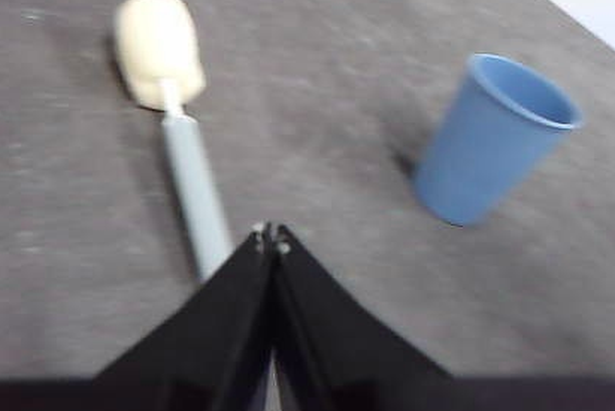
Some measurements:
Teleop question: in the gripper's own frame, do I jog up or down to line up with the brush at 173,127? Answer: You'd move down.
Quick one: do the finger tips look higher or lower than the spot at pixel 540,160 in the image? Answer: In the image, the finger tips appear lower than the spot at pixel 540,160.
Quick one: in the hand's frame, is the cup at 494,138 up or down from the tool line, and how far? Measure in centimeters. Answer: Move the gripper 10.4 centimeters down.
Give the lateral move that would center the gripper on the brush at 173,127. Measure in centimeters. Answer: It comes to 6.0 centimeters to the left.
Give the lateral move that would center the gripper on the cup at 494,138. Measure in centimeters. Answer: It comes to 15.0 centimeters to the right.
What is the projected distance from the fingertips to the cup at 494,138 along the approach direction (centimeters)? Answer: 30.4 centimeters.
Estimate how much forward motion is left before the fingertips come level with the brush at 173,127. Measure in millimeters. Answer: Around 273 millimeters to go.
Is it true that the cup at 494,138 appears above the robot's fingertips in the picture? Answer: Yes.
